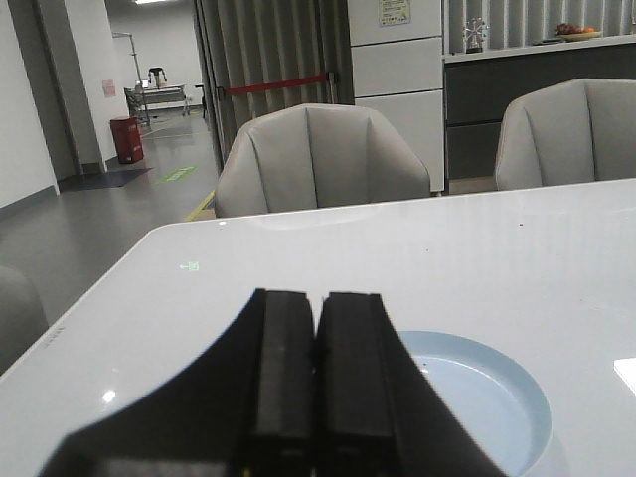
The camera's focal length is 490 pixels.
Query: Camera distance of the surface at 390,412? Report lengths in inches. Round it.
Result: 3
Query: Point to the plate.
Result: 488,397
Query: How far back from the lens is the surface at 262,212? Report lengths in inches. Round it.
Result: 44
